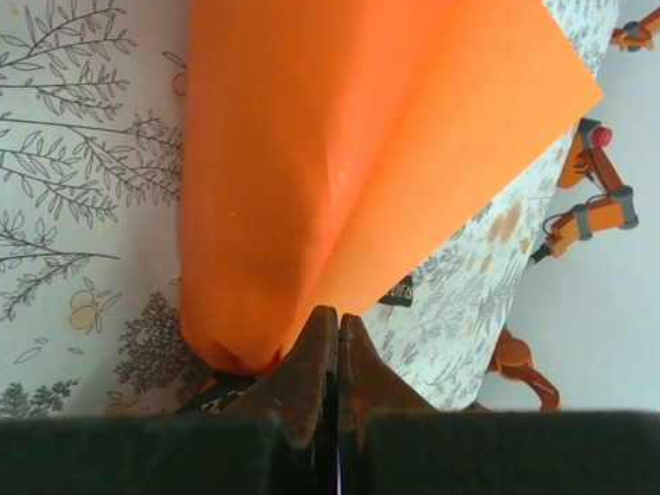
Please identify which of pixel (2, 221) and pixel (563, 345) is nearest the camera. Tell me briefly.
Pretty sure it's pixel (2, 221).

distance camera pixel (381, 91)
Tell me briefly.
Depth: 15.2 centimetres.

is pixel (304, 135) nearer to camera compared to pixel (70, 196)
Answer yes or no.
yes

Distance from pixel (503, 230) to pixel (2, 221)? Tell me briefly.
Approximately 48.1 centimetres.

